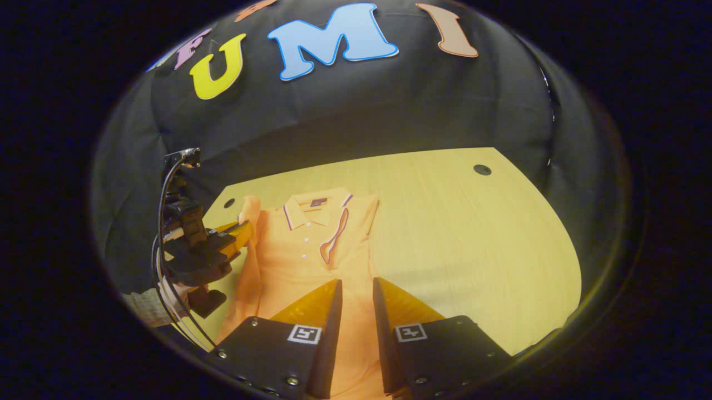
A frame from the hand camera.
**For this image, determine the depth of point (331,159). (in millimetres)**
About 592 mm.

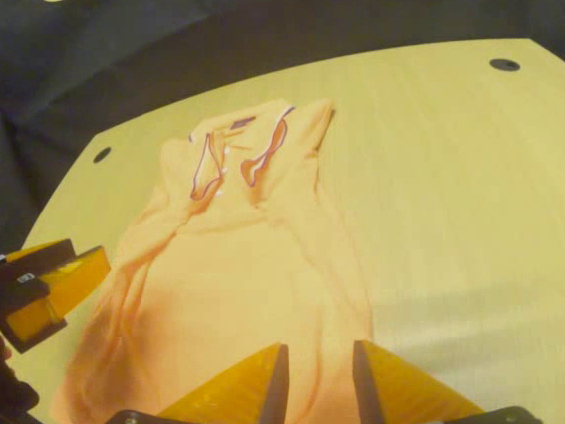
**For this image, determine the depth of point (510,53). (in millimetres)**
About 414 mm.

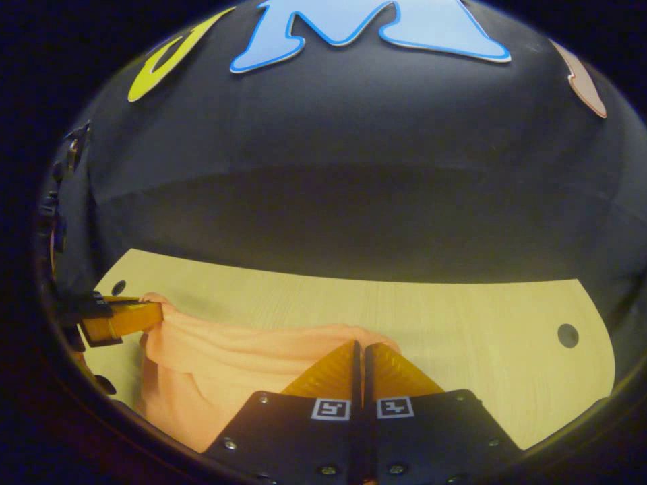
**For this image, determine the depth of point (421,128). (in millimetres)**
About 182 mm.

